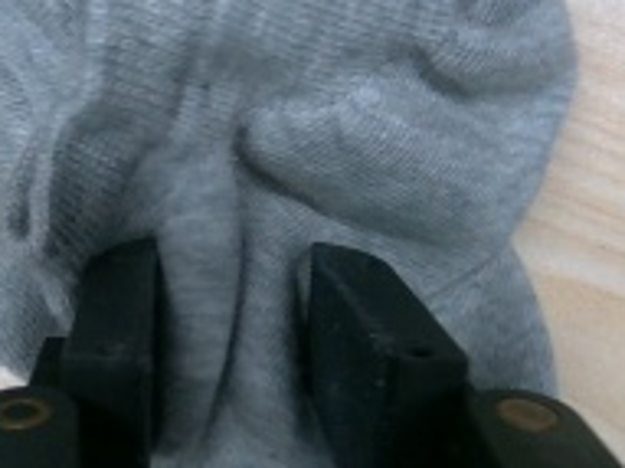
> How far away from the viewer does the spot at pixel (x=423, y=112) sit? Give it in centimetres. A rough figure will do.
9cm.
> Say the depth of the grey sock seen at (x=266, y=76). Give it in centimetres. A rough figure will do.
9cm.
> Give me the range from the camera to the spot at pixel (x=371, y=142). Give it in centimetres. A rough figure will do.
9cm.
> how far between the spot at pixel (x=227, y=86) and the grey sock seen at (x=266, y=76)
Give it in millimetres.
5mm.
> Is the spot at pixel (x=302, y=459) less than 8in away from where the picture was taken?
Yes.
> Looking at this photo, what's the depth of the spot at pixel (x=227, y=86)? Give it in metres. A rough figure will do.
0.09m.
